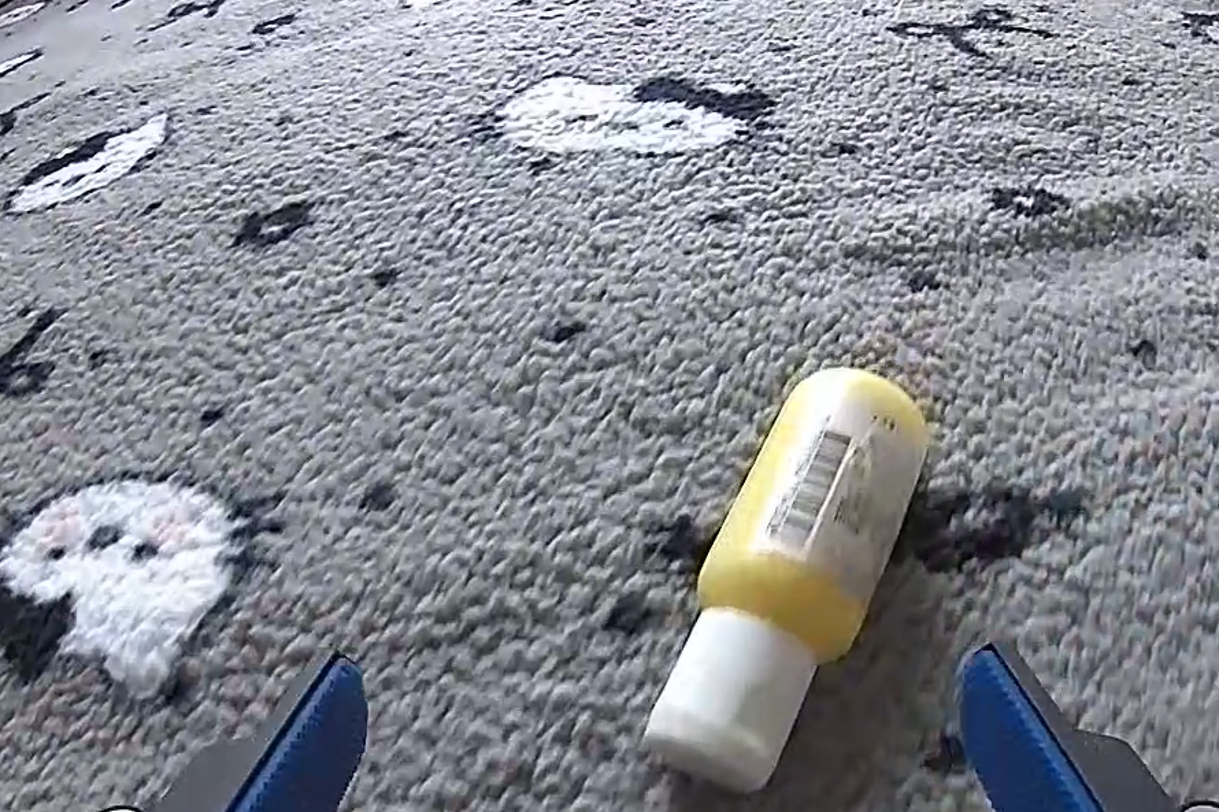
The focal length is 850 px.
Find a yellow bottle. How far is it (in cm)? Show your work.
Position in the image: (806, 547)
Edge pixels: (711, 546), (868, 610)
Size in pixels = √((868 − 711)² + (610 − 546)²) = 170 px
True size ≈ 3.0 cm
Depth = focal length × true size ÷ size in pixels = 850 × 3.0 ÷ 170 = 15.0 cm
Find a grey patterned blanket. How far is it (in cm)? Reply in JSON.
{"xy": [393, 314], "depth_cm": 22.6}
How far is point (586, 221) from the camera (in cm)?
24.9
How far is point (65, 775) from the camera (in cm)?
13.7
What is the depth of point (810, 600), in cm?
14.0
